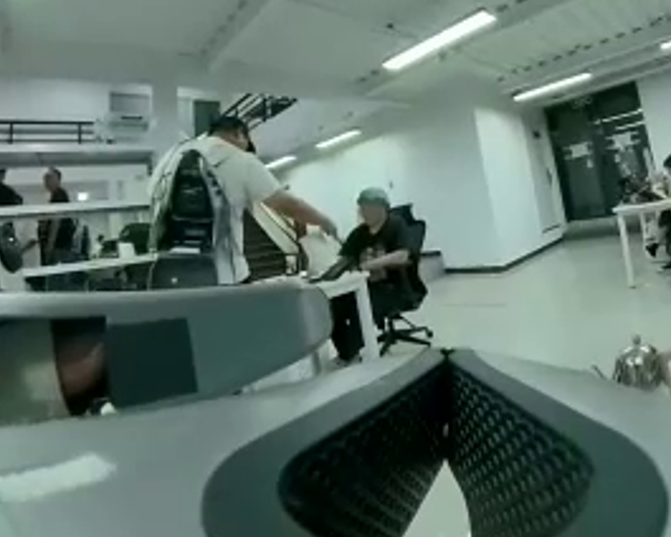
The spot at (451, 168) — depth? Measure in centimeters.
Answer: The depth is 513.7 cm.
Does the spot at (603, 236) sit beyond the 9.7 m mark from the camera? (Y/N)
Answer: N
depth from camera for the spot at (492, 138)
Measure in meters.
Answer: It's about 4.834 m away.
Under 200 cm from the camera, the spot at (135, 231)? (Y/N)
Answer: N
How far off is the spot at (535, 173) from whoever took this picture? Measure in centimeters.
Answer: 519.7 cm or so.
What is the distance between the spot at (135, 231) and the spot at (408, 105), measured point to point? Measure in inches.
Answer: 157.2 in or so.
